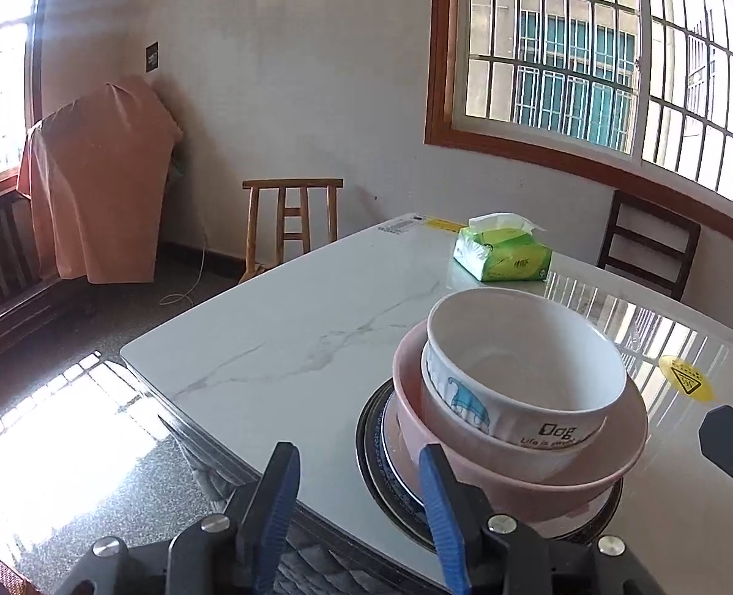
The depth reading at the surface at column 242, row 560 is 6.0 centimeters.
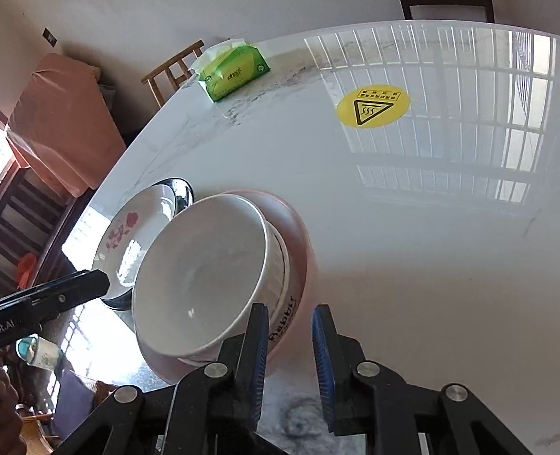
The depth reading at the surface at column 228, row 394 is 7.3 centimeters.
